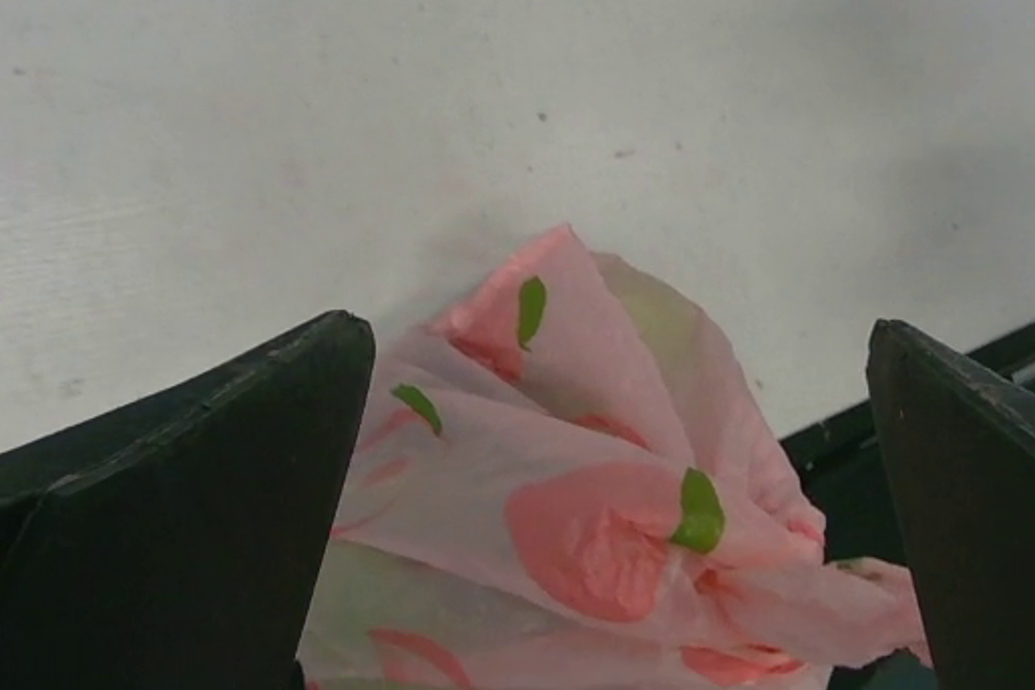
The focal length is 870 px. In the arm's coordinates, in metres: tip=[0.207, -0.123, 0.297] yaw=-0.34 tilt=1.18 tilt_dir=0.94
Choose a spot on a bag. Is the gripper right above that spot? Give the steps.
Bag: at (601, 505)
Going straight down, the gripper lands at: (257, 378)
Offset right in the image ≈ 0.070 m
Offset up in the image ≈ -0.041 m
Image right, in the arm's axes = (cos(yaw), sin(yaw)) = (cos(-0.34), sin(-0.34)) = (0.943, -0.333)
Image up, in the arm's axes = (-sin(yaw), cos(yaw)) = (0.333, 0.943)
Move = offset right * image right + offset up * image up = 0.070 * (0.943, -0.333) + (-0.041) * (0.333, 0.943) = (0.052, -0.062) m
Target = tip + move = (0.207, -0.123) + (0.052, -0.062) = (0.259, -0.185) m
Distance to move = sqrt(0.052^2 + (-0.062)^2) = 0.081 m
Lined up (within 0.02 m)? 0.081 >= 0.02, so no
